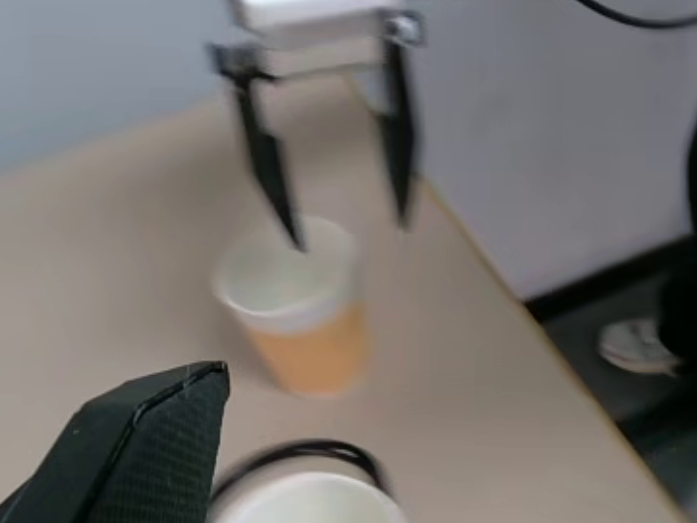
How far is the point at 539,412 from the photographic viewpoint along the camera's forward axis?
384mm

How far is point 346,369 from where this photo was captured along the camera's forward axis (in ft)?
1.357

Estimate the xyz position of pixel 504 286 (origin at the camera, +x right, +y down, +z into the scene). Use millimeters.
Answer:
(92, 15, 445)

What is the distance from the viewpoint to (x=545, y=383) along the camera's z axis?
0.395 meters

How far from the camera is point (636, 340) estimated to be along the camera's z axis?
3.850ft

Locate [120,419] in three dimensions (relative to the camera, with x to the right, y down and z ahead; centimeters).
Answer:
(-2.3, 1.6, 7.6)

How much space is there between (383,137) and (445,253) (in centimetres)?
17.1

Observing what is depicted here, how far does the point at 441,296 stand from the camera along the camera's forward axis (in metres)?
0.451

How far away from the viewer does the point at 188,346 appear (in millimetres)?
463

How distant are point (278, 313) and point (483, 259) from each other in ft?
0.495

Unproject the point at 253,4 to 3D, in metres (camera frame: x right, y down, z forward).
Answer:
(-0.026, -0.070, 0.218)

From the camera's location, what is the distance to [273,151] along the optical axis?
0.314 metres

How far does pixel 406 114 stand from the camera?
12.15 inches

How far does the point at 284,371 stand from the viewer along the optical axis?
412 mm

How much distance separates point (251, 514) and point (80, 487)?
0.669 ft
